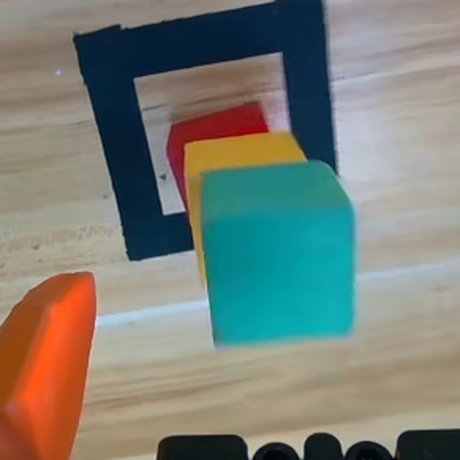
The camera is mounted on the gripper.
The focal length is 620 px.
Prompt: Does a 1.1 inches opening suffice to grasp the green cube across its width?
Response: No.

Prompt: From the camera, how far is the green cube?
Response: Estimated at 6.5 inches.

